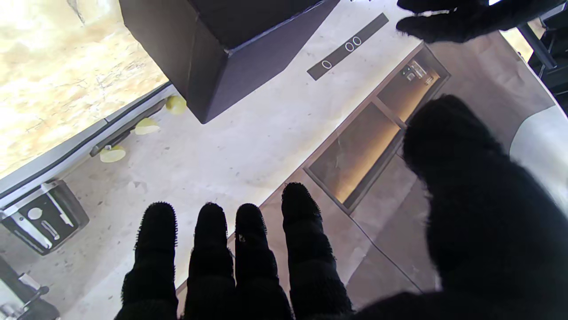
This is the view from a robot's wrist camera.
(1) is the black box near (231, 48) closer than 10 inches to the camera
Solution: yep
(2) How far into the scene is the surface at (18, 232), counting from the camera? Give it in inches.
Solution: It's about 16.5 inches away.
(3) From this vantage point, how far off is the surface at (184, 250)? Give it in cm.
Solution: That's 45.9 centimeters.
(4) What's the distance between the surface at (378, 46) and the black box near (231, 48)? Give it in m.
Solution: I get 0.751 meters.
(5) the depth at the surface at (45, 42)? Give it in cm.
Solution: Roughly 23.4 centimeters from the viewpoint.
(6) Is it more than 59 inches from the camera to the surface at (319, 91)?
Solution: nope
